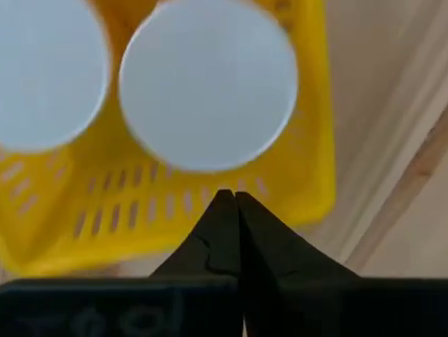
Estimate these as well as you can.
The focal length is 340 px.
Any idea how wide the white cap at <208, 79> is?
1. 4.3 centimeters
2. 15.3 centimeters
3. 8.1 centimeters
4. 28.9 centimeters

1

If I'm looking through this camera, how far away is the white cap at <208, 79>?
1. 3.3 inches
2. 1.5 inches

1

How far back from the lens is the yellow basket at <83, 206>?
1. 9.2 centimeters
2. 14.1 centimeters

2

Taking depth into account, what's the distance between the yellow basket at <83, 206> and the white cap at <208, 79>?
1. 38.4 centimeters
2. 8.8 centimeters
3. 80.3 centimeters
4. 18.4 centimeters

2

